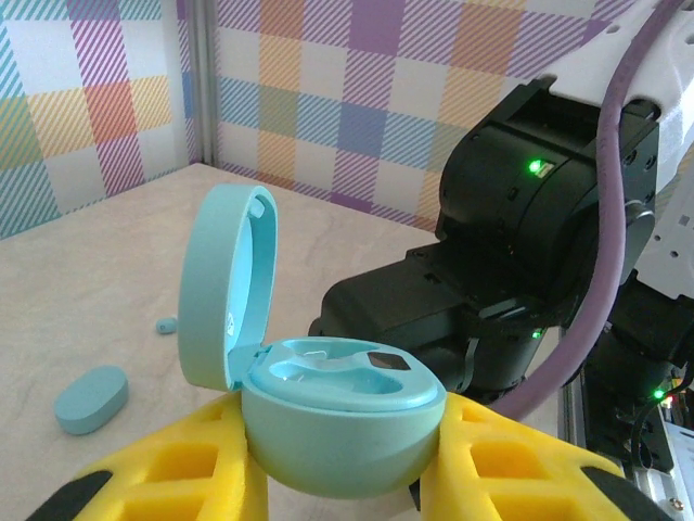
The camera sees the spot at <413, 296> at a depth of 17.7cm.
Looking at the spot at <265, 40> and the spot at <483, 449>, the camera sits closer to the spot at <483, 449>.
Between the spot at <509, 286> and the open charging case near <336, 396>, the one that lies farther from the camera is the spot at <509, 286>.
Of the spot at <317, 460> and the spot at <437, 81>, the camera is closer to the spot at <317, 460>.
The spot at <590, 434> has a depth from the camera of 39.2cm.
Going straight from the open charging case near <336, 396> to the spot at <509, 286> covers 14.5cm.
